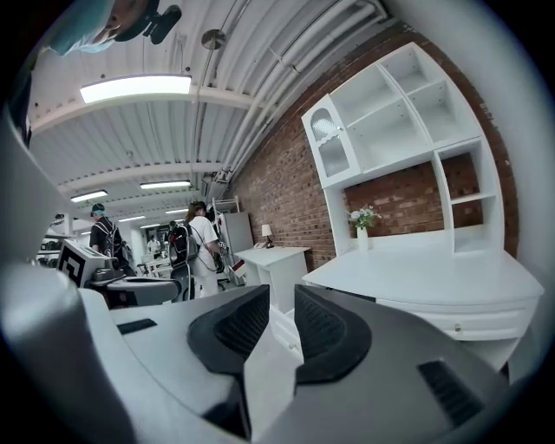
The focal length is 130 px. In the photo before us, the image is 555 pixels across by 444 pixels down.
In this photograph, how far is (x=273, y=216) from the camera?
6.845ft

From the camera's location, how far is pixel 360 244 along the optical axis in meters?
0.874

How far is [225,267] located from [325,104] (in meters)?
3.171

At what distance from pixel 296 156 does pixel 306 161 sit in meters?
0.193

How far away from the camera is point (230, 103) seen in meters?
1.322

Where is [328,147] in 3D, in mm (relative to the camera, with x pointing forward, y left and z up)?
(819, -347, 505)

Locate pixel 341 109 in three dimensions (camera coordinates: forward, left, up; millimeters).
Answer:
(741, -461, 812)

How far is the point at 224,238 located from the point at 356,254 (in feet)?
8.078

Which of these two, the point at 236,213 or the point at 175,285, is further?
the point at 236,213

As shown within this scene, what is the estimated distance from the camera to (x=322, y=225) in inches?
53.20

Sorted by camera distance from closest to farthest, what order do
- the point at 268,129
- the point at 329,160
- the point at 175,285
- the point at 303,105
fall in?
the point at 175,285 < the point at 329,160 < the point at 303,105 < the point at 268,129

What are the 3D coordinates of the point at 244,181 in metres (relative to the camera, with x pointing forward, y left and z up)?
(2.828, 0.756, 0.857)

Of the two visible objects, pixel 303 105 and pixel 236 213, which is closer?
pixel 303 105

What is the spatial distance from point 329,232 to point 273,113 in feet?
5.523

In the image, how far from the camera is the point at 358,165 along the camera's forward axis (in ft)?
2.191

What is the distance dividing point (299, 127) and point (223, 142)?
1.776 m

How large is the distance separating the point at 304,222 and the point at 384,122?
122.8 cm

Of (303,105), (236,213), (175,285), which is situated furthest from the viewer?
(236,213)

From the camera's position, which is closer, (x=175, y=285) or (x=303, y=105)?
(x=175, y=285)

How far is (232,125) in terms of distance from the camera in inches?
77.04

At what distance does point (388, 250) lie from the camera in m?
0.720

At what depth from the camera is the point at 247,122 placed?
60.31 inches

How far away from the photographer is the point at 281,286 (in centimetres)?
124.3
